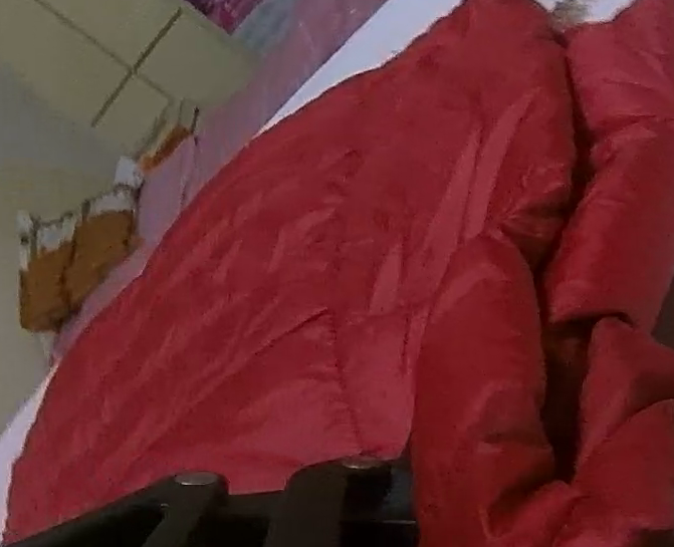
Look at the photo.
<question>Based on this photo, what's the distance between the spot at (x=208, y=102) and the spot at (x=39, y=182) in m?</question>
<answer>0.64</answer>
<question>Based on this photo, what's the distance between the spot at (x=331, y=16) and the spot at (x=52, y=280) in m?</question>
<answer>0.94</answer>
<question>Based on this photo, what's the distance between the spot at (x=66, y=323) and the spot at (x=16, y=334) in m?</question>
<answer>0.14</answer>
<question>Estimate how far from the lens the spot at (x=16, y=334) is. Give it in m.</question>
<answer>1.74</answer>
<question>Is the spot at (x=170, y=2) more than 1 metre from where the picture was taken? Yes or no?</question>
<answer>yes</answer>
